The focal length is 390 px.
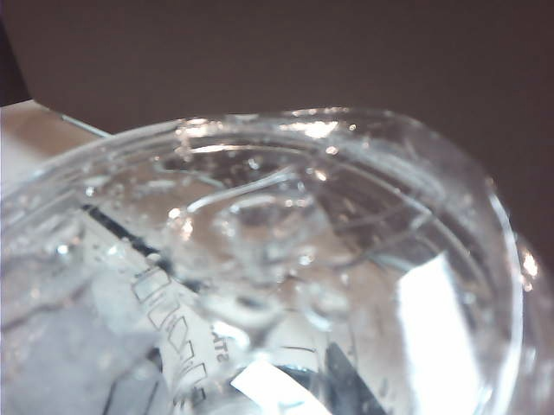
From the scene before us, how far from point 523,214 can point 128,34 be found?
471 millimetres

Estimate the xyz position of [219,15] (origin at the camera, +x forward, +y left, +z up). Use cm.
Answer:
(37.2, 5.9, 18.0)

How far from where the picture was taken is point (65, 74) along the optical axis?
2.234 feet

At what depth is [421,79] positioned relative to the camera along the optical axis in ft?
0.90

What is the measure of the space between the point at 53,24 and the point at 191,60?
344 millimetres

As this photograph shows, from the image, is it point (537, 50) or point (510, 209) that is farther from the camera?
point (510, 209)

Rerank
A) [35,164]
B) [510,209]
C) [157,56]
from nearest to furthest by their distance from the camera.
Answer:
[510,209]
[157,56]
[35,164]

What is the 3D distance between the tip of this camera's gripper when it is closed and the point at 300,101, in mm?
292

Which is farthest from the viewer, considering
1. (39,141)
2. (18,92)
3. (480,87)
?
(18,92)

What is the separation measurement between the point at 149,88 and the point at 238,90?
176 mm

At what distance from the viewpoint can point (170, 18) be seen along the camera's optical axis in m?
0.42

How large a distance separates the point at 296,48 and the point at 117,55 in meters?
0.32

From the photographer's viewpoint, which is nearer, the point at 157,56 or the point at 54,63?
the point at 157,56

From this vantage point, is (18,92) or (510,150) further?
(18,92)

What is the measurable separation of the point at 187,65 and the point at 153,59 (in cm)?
6.7

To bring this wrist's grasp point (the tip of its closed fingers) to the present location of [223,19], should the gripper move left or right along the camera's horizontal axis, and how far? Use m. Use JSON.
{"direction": "left", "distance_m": 0.046}

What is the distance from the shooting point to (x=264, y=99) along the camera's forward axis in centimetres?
38.5

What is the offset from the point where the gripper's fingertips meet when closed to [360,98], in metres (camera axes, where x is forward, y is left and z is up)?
(0.217, -0.071, 0.123)

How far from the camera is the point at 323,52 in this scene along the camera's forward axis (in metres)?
0.32

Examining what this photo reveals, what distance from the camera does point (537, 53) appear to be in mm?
223

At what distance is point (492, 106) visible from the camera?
0.826 feet

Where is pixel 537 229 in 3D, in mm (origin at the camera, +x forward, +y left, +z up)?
(269, -174, -16)

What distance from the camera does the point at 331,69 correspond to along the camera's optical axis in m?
0.32

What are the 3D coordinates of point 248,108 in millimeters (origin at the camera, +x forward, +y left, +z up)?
(407, 35, 101)

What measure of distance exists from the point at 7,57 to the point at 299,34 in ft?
2.68

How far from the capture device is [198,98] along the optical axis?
17.96 inches
